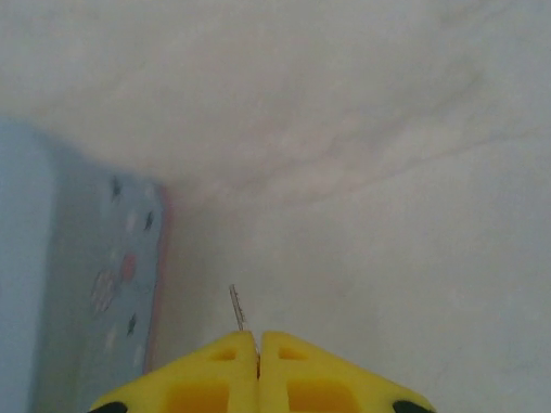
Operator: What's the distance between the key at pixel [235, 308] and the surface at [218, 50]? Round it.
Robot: approximately 9 cm
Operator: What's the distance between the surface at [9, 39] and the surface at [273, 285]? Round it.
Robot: approximately 13 cm
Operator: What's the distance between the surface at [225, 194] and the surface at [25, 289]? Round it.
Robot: approximately 8 cm
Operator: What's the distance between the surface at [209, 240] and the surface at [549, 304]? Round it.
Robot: approximately 11 cm
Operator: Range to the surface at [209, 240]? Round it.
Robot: approximately 15 cm
